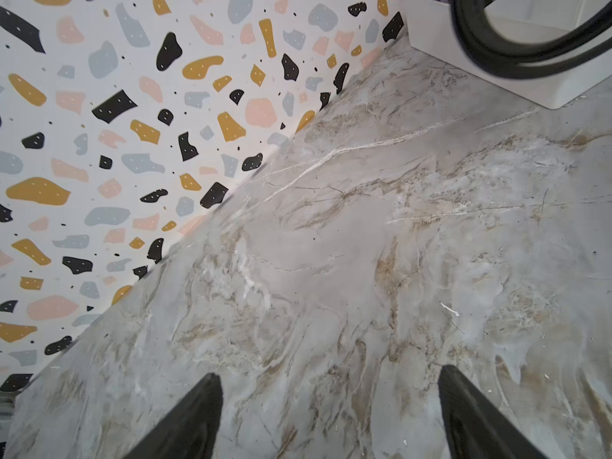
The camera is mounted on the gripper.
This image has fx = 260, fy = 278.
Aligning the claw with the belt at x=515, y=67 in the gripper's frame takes 0.232 m to the right and 0.120 m up.
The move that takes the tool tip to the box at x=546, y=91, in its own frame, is 0.253 m to the right, 0.096 m up and 0.265 m forward.
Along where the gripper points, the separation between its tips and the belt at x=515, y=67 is 0.299 m.
